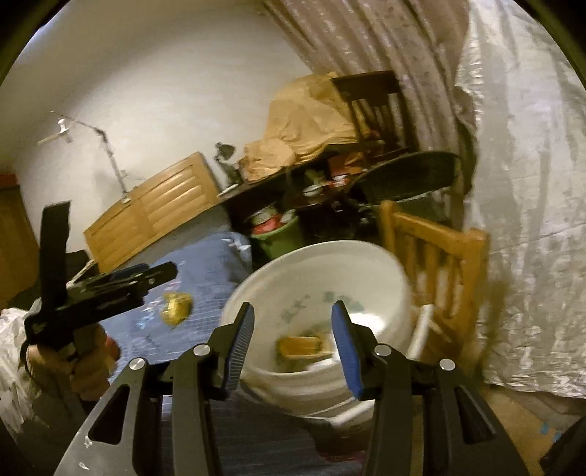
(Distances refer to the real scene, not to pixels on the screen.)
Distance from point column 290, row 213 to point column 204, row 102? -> Approximately 142cm
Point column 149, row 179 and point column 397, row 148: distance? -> Approximately 200cm
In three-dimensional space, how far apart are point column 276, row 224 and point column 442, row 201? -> Approximately 97cm
